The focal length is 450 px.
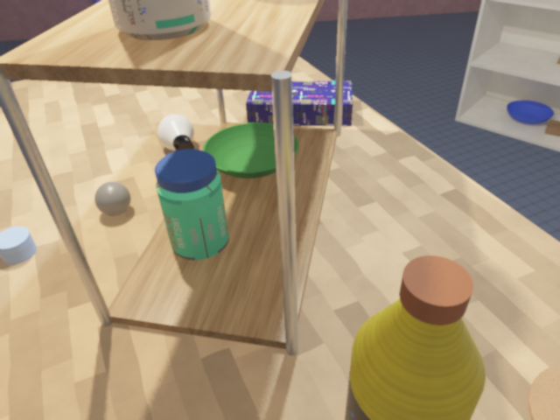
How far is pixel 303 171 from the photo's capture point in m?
0.611

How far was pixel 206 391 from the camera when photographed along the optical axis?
0.382 metres

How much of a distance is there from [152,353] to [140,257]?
4.72 inches

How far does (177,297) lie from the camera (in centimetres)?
44.9

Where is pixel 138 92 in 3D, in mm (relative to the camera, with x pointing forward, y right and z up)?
(857, -266, 222)

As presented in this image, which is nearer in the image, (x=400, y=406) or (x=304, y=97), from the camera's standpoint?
(x=400, y=406)

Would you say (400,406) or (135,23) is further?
(135,23)

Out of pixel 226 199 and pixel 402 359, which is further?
pixel 226 199

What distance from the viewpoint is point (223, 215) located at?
18.64 inches

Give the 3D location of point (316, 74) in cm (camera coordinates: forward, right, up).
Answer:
(88.7, 7.1, 26.4)

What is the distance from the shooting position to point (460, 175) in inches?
23.92

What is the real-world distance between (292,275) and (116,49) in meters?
0.195

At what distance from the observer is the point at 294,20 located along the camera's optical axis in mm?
321

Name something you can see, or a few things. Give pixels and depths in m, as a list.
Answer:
- jar (192, 203): 0.433 m
- cylinder (17, 245): 0.498 m
- bowl (245, 150): 0.652 m
- ball (112, 199): 0.542 m

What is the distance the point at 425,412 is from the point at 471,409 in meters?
0.025

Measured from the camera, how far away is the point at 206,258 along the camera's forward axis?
1.578 ft

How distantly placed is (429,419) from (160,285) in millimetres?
315

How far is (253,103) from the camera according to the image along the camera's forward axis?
713 millimetres
